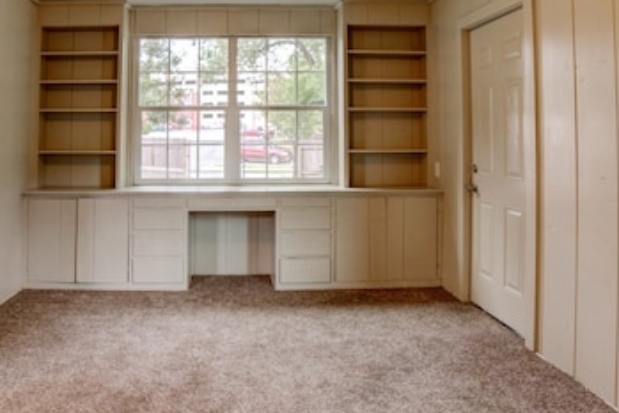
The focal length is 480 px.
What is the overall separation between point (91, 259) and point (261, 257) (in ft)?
4.86

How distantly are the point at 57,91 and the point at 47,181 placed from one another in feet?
2.70

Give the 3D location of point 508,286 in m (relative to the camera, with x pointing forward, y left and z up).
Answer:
(3.40, -1.30, -0.51)

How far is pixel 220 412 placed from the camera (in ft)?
7.27

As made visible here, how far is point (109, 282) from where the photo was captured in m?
3.90

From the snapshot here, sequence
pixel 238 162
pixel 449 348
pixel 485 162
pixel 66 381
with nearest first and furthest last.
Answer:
pixel 66 381 → pixel 449 348 → pixel 485 162 → pixel 238 162

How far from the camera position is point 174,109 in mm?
4307

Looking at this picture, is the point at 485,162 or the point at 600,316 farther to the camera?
the point at 485,162

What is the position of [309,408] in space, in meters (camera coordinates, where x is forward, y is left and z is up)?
(2.28, 0.01, -0.91)

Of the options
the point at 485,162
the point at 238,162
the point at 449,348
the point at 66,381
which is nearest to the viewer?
the point at 66,381

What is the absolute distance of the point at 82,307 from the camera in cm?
351

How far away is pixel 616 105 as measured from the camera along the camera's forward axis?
2289 mm

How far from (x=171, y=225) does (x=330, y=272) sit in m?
1.38

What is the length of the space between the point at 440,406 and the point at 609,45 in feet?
6.00

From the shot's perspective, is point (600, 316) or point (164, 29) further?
point (164, 29)

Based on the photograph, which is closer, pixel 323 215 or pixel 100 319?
pixel 100 319

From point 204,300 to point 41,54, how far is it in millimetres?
2542

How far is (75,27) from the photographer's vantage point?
398cm

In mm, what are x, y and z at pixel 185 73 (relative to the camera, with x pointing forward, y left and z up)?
(4305, 1164, 1239)

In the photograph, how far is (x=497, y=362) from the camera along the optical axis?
285 cm

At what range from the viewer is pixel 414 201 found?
4.13 metres

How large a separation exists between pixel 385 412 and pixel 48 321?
231 cm

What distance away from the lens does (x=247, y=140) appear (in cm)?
441
